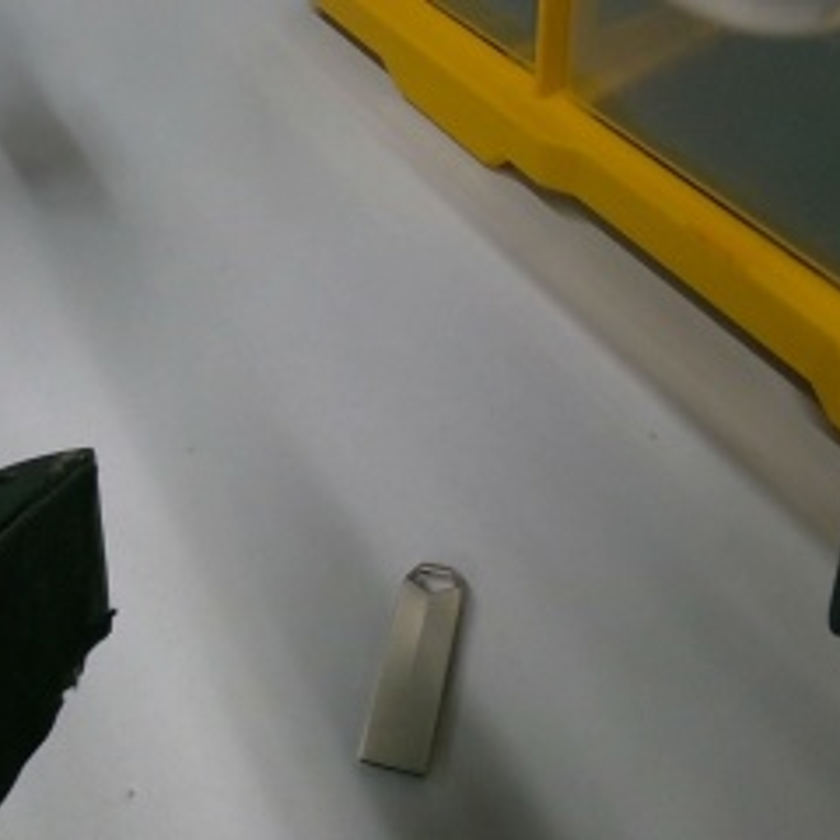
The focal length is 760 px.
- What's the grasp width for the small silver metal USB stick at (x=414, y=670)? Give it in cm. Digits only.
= 1.3
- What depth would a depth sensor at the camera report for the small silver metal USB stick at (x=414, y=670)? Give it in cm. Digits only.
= 14.5
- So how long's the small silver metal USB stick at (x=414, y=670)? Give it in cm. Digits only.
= 3.9
